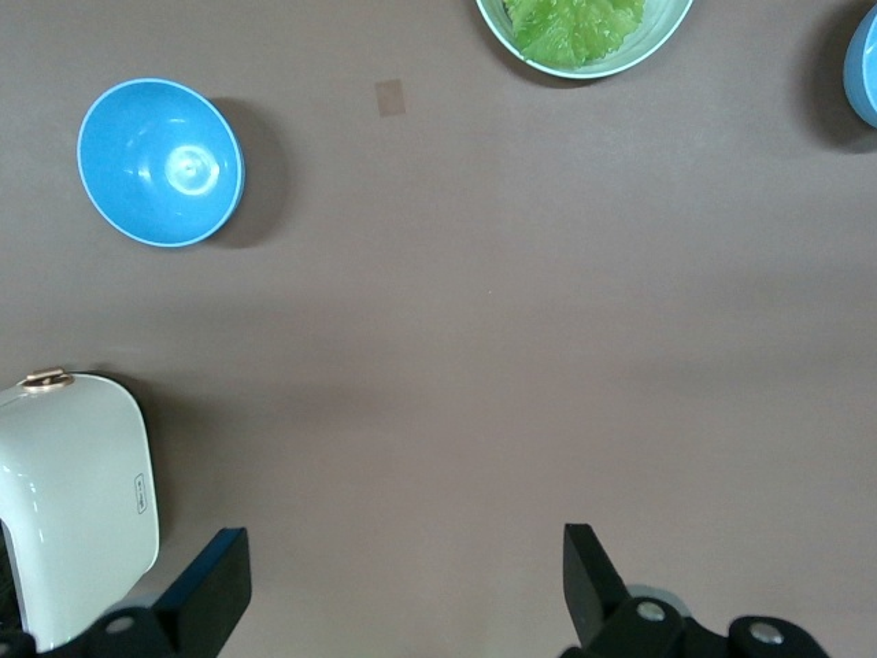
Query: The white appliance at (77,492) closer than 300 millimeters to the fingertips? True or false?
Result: False.
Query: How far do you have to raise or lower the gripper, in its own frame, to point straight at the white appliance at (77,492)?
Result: Down: 94 millimeters.
